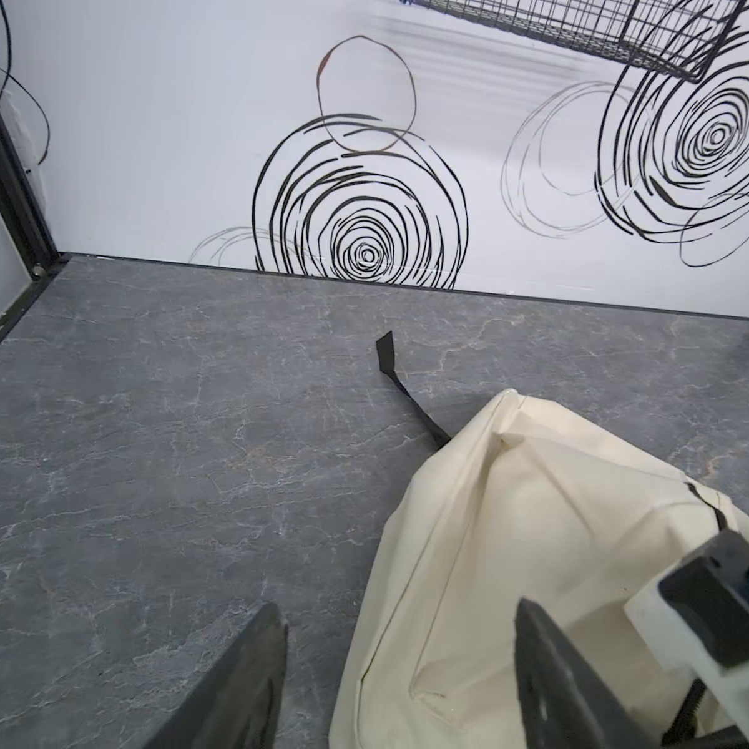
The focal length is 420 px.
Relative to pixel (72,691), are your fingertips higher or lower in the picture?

The fingertips are higher in the picture.

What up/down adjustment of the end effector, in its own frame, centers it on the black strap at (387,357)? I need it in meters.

Move 0.120 meters down.

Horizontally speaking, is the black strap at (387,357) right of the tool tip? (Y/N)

N.

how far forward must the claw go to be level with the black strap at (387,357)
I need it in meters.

Something like 0.402 meters.

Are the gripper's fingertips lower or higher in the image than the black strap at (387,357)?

The gripper's fingertips are lower in the image.

